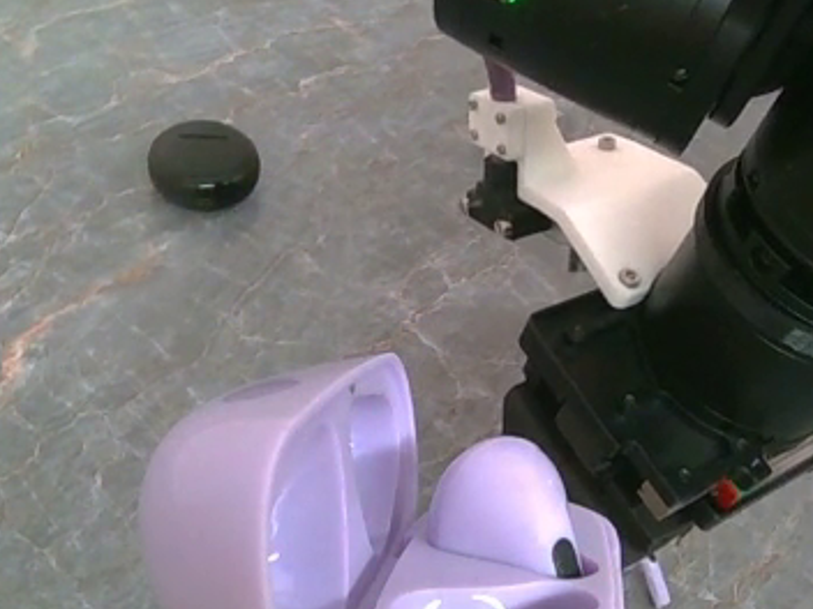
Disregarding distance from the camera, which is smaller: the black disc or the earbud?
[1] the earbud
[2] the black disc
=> [1] the earbud
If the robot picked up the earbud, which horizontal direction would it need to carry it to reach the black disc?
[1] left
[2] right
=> [1] left
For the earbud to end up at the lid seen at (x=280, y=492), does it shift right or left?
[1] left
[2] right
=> [1] left
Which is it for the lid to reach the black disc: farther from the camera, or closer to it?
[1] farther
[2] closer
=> [1] farther
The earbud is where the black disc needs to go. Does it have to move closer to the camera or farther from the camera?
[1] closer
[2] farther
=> [1] closer
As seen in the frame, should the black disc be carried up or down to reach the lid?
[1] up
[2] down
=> [2] down
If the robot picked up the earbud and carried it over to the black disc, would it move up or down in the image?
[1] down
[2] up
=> [2] up
